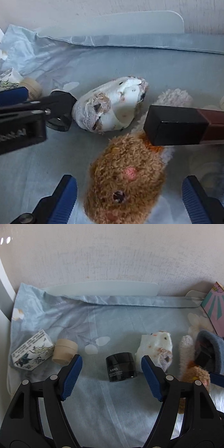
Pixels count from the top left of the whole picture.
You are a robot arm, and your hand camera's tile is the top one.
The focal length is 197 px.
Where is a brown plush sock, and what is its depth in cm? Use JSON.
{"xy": [125, 195], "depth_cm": 11.9}
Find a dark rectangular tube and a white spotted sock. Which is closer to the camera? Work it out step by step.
Dark rectangular tube: at (179, 128), depth ≈ 12.7 cm
White spotted sock: at (115, 109), depth ≈ 18.3 cm
Depths: 12.7 < 18.3
Closer: dark rectangular tube
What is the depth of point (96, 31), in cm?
27.4
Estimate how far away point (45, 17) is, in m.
0.265
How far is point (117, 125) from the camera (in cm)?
18.7
